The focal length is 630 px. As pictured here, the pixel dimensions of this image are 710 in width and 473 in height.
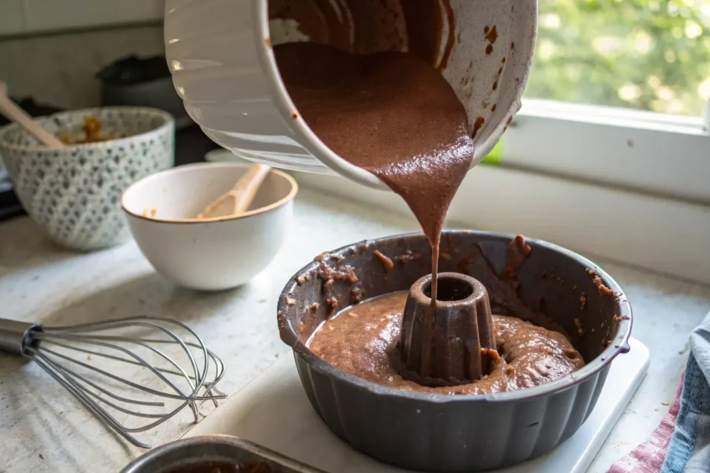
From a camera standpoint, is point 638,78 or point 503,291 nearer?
point 503,291

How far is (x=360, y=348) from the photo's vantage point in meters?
0.64

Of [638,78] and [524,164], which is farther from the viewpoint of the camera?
[638,78]

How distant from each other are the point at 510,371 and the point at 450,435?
0.39ft

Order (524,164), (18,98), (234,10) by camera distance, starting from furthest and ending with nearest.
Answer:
(18,98) → (524,164) → (234,10)

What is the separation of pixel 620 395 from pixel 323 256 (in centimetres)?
33

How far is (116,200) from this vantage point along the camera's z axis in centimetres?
95

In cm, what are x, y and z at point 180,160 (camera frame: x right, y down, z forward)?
(-35, -15, 127)

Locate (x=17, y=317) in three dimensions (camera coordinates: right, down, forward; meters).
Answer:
(-0.43, 0.10, 0.81)

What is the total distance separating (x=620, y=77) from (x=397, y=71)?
36.0 inches

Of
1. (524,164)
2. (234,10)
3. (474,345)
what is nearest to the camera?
(234,10)

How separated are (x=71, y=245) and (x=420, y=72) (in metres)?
0.64

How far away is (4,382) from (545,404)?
56 centimetres

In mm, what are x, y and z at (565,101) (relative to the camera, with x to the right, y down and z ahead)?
(341, -219, 1025)

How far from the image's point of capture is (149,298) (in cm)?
86

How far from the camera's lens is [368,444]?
21.3 inches

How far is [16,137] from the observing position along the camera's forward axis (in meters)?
1.01

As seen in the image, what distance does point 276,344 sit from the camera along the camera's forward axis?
0.76m

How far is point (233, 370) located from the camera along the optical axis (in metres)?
0.70

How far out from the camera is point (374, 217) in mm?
1106

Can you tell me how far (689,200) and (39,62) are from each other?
118 cm

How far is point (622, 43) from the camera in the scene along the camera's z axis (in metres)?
1.39

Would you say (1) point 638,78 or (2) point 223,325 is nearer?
(2) point 223,325
